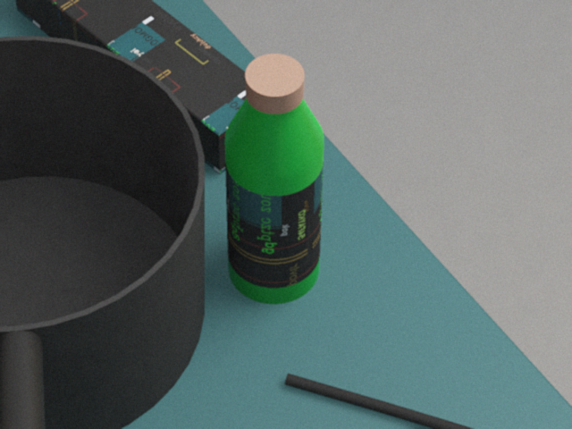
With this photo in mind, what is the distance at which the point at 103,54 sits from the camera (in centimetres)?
100.5

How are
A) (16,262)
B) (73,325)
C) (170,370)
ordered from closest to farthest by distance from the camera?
(73,325), (170,370), (16,262)

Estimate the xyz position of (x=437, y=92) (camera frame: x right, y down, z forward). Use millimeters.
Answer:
(197, -158, 2400)

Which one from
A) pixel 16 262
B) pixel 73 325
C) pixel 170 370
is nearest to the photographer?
pixel 73 325

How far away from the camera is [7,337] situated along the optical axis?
885 mm

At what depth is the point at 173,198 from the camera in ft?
3.429

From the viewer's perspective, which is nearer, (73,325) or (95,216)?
(73,325)

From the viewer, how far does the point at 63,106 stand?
1048mm

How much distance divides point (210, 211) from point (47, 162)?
0.100m

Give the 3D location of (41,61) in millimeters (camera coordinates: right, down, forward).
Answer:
(-135, -85, 1022)

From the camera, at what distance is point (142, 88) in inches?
39.55

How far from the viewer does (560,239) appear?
2.245 m

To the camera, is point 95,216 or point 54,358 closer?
point 54,358

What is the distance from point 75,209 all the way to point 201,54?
0.124 meters

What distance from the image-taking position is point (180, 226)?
3.461ft

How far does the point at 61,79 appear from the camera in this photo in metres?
1.032

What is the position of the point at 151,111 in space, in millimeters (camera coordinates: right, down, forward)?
(-74, -56, 1012)

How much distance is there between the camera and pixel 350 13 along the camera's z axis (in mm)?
2491

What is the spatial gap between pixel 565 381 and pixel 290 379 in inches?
45.73

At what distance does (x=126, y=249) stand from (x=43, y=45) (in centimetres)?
12.9

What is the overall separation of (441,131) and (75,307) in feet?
4.494

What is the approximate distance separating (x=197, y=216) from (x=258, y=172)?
43 millimetres
